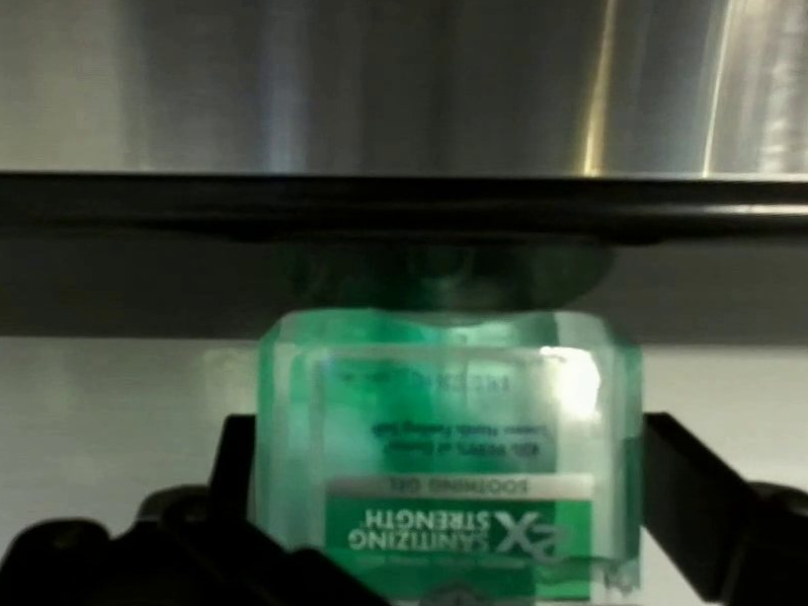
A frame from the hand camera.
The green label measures 2.0 cm across.
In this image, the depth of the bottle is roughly 13.3 cm.
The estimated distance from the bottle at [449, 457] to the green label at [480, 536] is 1.4 cm.
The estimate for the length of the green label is 4.6 cm.
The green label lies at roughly 12.9 cm from the camera.
